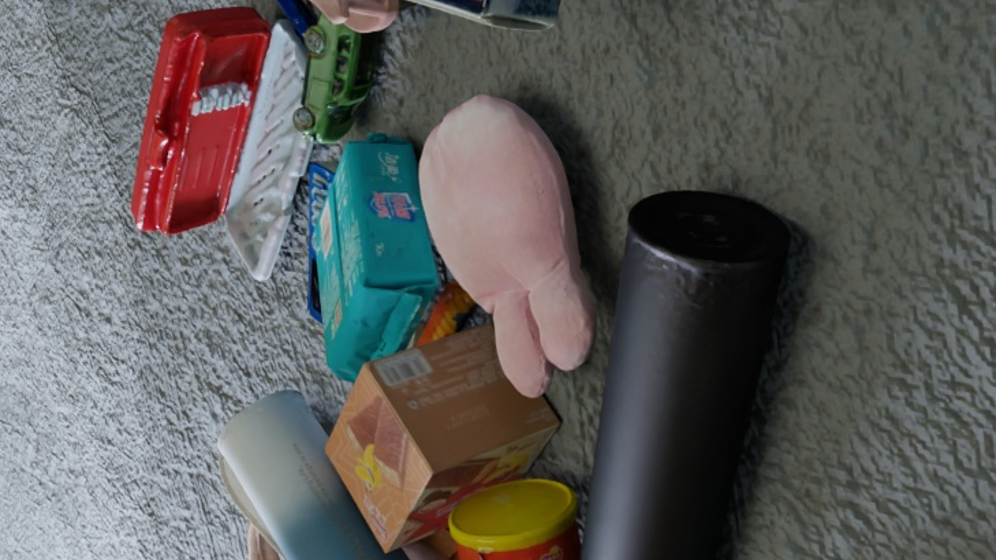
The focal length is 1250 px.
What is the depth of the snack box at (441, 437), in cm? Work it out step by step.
Edge pixels: (366, 521), (548, 400)
Physical size ≈ 12.7 cm
Apparent size = √((548 - 366)² + (521 - 400)²) = 219 px
Depth = focal length × physical size / apparent size = 1250 × 12.7 / 219 = 72.5 cm
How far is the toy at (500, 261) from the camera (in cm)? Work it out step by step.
Edge pixels: (448, 112), (584, 362)
Physical size ≈ 15.0 cm
Apparent size = √((584 - 448)² + (362 - 112)²) = 285 px
Depth = focal length × physical size / apparent size = 1250 × 15.0 / 285 = 65.8 cm
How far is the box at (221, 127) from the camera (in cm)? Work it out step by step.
Edge pixels: (290, 24), (243, 262)
Physical size ≈ 17.2 cm
Apparent size = √((290 - 243)² + (262 - 24)²) = 243 px
Depth = focal length × physical size / apparent size = 1250 × 17.2 / 243 = 88.5 cm
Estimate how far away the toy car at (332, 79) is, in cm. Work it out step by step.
Edge pixels: (344, 24), (320, 143)
Physical size ≈ 7.5 cm
Apparent size = √((344 - 320)² + (143 - 24)²) = 121 px
Depth = focal length × physical size / apparent size = 1250 × 7.5 / 121 = 77.5 cm
